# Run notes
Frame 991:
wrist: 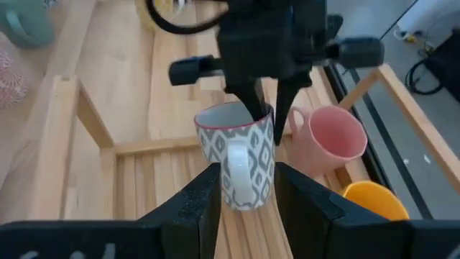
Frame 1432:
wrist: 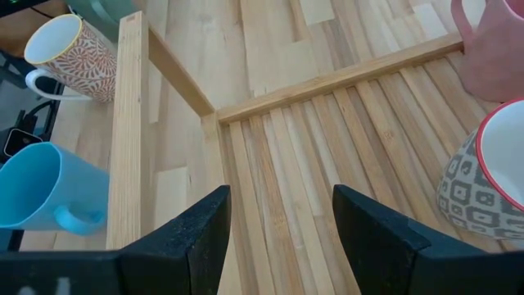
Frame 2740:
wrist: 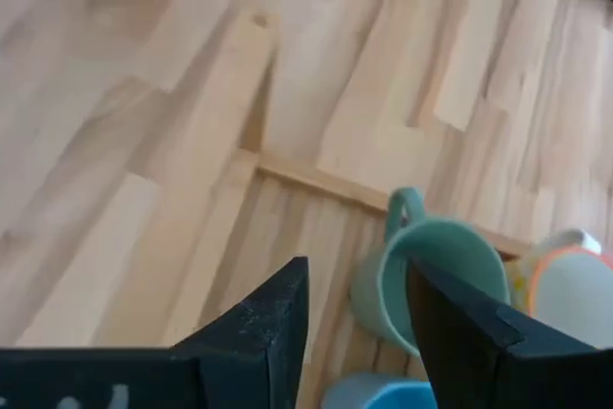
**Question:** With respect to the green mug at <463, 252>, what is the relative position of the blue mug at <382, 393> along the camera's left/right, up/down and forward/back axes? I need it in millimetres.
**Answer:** 61 mm left, 87 mm down and 23 mm back

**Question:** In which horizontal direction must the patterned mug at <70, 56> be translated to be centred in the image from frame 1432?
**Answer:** right

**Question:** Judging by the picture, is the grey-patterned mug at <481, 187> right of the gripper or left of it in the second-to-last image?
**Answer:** right

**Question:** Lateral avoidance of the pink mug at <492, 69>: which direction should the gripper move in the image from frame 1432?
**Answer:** left

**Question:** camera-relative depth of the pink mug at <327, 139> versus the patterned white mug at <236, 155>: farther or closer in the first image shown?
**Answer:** farther

